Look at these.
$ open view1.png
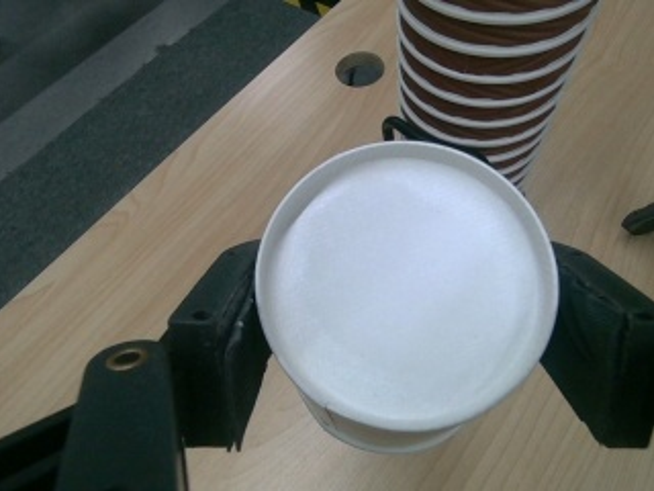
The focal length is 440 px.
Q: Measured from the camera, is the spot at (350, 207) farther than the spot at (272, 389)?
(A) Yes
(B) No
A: B
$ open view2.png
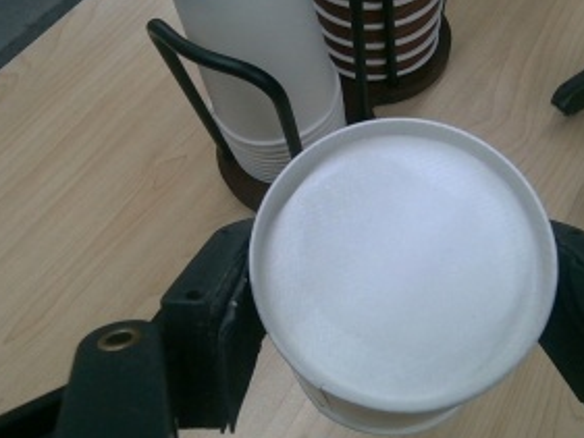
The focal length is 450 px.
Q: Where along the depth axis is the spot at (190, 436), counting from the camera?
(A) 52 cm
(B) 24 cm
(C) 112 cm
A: B
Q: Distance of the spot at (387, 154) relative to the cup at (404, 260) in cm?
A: 2 cm
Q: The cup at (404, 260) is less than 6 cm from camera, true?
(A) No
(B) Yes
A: A
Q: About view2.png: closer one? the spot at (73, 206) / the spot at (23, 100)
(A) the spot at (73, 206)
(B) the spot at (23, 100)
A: A
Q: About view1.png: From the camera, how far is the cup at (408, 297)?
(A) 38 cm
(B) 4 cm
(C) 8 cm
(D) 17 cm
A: C
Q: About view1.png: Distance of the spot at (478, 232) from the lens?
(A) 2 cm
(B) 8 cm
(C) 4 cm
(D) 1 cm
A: B
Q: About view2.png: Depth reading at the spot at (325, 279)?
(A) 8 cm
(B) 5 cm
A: A
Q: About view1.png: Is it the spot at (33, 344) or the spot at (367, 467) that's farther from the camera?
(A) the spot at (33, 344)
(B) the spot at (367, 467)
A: A
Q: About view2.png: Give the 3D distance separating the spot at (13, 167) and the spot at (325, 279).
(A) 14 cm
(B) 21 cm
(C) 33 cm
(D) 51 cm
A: C
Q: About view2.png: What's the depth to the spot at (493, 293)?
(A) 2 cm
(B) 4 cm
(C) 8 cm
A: C
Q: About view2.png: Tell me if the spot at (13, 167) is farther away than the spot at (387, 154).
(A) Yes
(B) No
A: A
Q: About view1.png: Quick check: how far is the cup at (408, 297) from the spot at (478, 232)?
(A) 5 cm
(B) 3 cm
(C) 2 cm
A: C
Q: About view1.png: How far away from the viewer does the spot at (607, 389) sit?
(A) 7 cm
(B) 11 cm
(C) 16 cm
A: A
